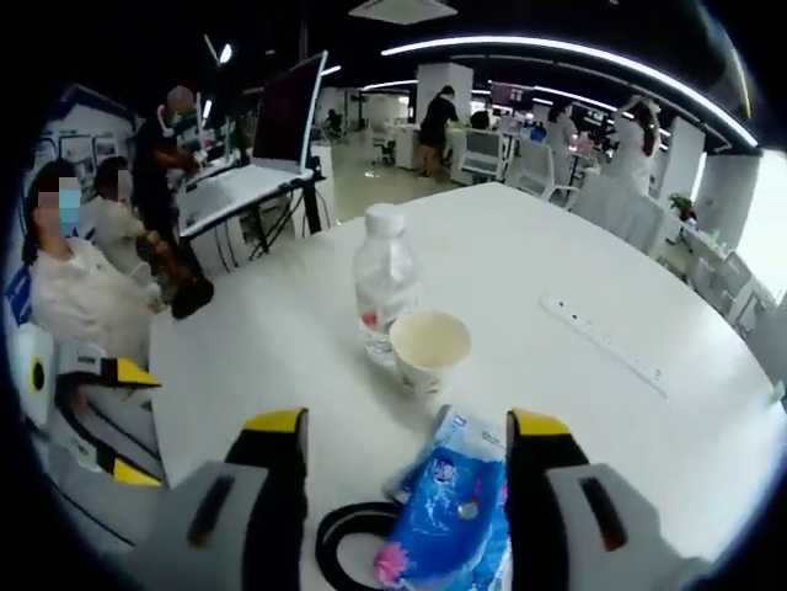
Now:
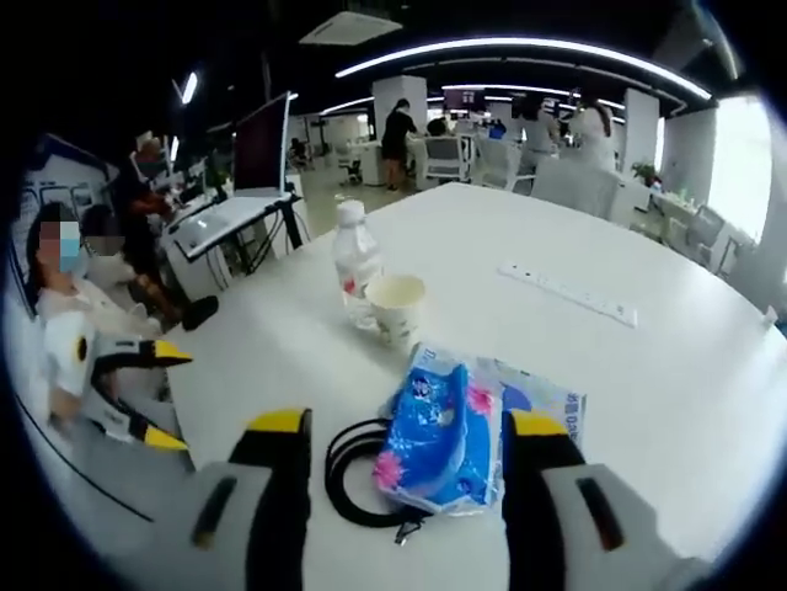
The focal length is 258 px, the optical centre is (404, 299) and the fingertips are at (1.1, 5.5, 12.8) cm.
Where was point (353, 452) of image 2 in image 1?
[352, 527]
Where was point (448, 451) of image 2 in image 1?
[465, 551]
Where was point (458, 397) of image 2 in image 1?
[488, 495]
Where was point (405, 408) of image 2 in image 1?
[423, 494]
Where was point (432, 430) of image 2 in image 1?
[449, 522]
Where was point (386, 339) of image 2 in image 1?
[408, 391]
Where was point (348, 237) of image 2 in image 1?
[378, 251]
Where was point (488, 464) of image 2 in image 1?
[501, 556]
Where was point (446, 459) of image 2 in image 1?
[461, 560]
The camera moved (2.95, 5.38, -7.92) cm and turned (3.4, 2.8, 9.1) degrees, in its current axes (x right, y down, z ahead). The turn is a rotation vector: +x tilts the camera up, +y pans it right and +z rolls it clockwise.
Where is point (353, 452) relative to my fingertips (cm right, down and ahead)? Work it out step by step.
In image 1: (352, 527)
Lens distortion: too large to triangulate
Estimated depth ≈ 21.7 cm
Right of the camera ≈ -5.0 cm
Down from the camera ≈ 14.9 cm
Offset = (right, down, depth) - fingertips = (-5.0, 14.9, 21.7) - (1.1, 5.5, 12.8) = (-6.1, 9.4, 8.9) cm
If I closed now, would that point be between the fingertips? no
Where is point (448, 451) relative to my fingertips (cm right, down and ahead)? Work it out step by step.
In image 1: (465, 551)
Lens distortion: too large to triangulate
Estimated depth ≈ 18.6 cm
Right of the camera ≈ 3.6 cm
Down from the camera ≈ 12.6 cm
Offset = (right, down, depth) - fingertips = (3.6, 12.6, 18.6) - (1.1, 5.5, 12.8) = (2.5, 7.1, 5.8) cm
If I closed now, would that point be between the fingertips? no
